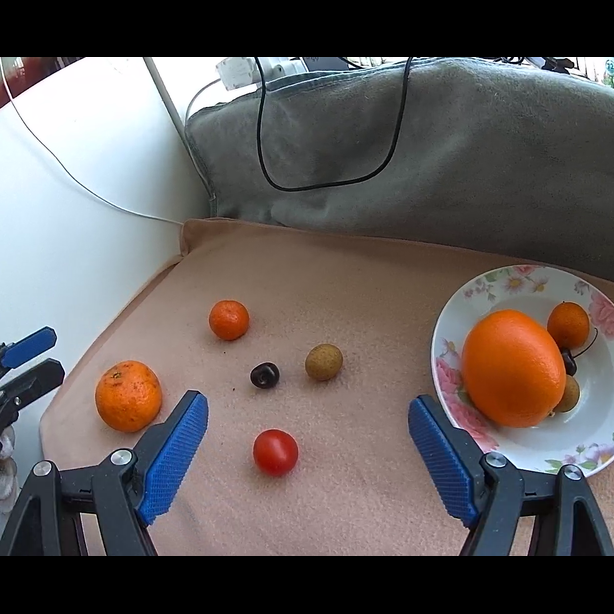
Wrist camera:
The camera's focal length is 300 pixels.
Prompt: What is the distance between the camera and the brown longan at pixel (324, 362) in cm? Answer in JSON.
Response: {"result_cm": 22.4}

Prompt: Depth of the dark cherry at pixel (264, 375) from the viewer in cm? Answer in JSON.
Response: {"result_cm": 23.9}

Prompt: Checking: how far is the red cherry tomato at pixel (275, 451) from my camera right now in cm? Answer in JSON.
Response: {"result_cm": 17.9}

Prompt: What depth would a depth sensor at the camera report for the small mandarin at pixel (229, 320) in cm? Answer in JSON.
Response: {"result_cm": 28.8}

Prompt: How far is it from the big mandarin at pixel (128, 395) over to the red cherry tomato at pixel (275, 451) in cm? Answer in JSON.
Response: {"result_cm": 14.9}

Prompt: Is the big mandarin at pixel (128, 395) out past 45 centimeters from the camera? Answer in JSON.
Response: {"result": false}

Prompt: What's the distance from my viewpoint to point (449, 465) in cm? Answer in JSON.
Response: {"result_cm": 7.2}

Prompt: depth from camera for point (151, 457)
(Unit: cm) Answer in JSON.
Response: {"result_cm": 7.0}

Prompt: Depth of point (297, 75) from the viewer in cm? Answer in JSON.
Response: {"result_cm": 22.9}

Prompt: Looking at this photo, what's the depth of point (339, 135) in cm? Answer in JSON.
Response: {"result_cm": 25.4}

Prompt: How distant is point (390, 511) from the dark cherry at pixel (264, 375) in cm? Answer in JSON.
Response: {"result_cm": 14.2}

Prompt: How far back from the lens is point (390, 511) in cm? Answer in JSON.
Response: {"result_cm": 15.0}

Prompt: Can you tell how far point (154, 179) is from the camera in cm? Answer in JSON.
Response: {"result_cm": 39.4}

